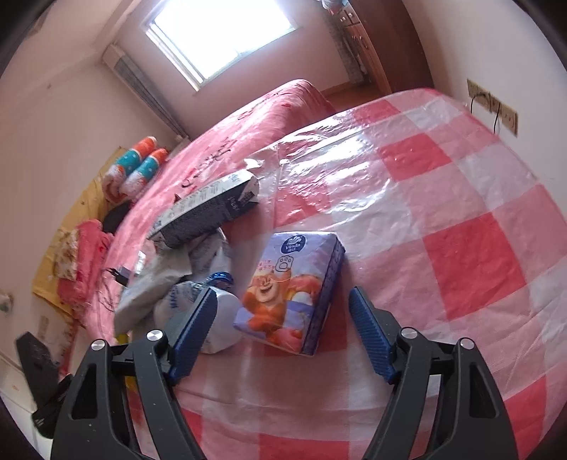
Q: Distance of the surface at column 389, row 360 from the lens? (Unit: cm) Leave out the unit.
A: 6.2
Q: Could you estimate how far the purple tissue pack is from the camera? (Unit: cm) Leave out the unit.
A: 11.7
